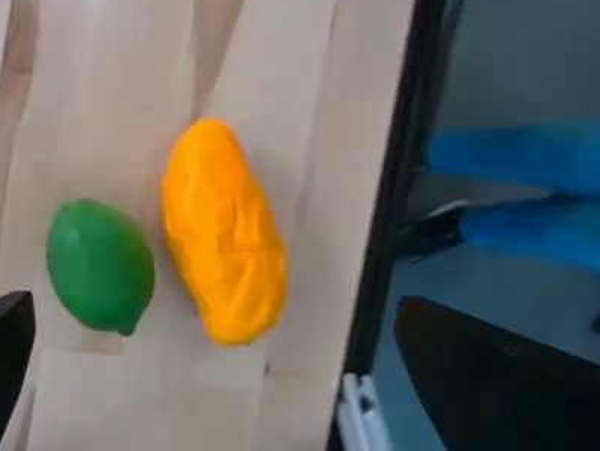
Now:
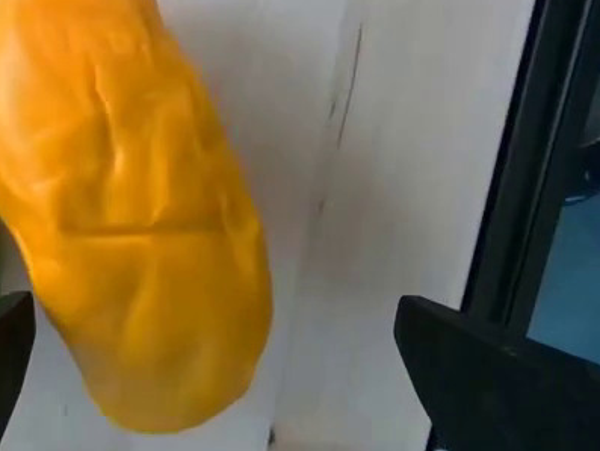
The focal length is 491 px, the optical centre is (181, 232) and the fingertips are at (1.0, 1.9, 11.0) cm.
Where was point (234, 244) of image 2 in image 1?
[282, 260]
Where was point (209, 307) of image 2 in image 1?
[274, 284]
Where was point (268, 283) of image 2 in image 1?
[287, 277]
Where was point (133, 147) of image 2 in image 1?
[245, 216]
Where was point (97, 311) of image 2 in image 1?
[225, 282]
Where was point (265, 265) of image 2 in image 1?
[286, 269]
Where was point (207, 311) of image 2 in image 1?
[273, 285]
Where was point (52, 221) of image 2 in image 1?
[213, 244]
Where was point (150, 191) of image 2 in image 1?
[251, 234]
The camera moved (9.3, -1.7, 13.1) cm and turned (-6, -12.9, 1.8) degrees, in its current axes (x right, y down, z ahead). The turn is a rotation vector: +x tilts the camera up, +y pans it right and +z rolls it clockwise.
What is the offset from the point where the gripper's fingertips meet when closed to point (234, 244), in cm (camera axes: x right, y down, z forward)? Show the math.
Same point in image 1: (282, 260)
Lens distortion: small
Corrected for the turn = (282, 260) rotated by (6, 12.9, -1.8) degrees = (405, 203)
Parallax in x = 405 - 234 = 171 px
Pixels from centre = 405 - 181 = 224 px
Depth = (focal length * move right - pixels from centre * move ahead) / parallax = (491 * 9.3 - 224 * 13.1) / 171 = (4566.3 - 2934.4) / 171 = 1631.9 / 171 = 9.5 cm
Right of the camera = (x - centre x) * depth / focal length = (234 - 181) * 9.5 / 491 = 1.0 cm
Down from the camera = (y - centre y) * depth / focal length = (244 - 232) * 9.5 / 491 = 0.2 cm
From the fingertips = (right, down, depth) - fingertips = (1.0, 0.2, 9.5) - (1.0, 1.9, 11.0) = (0.0, -1.7, -1.5) cm
Would the fingertips close on that exact spot? no
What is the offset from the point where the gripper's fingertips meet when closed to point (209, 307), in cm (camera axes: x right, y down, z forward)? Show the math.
Same point in image 1: (274, 284)
Lens distortion: small
Corrected for the turn = (274, 284) rotated by (6, 12.9, -1.8) degrees = (396, 229)
Parallax in x = 396 - 209 = 187 px
Pixels from centre = 396 - 181 = 215 px
Depth = (focal length * move right - pixels from centre * move ahead) / parallax = (491 * 9.3 - 215 * 13.1) / 187 = (4566.3 - 2816.5) / 187 = 1749.8 / 187 = 9.4 cm
Right of the camera = (x - centre x) * depth / focal length = (209 - 181) * 9.4 / 491 = 0.5 cm
Down from the camera = (y - centre y) * depth / focal length = (307 - 232) * 9.4 / 491 = 1.4 cm
From the fingertips = (right, down, depth) - fingertips = (0.5, 1.4, 9.4) - (1.0, 1.9, 11.0) = (-0.5, -0.5, -1.6) cm
Would the fingertips close on that exact spot? yes
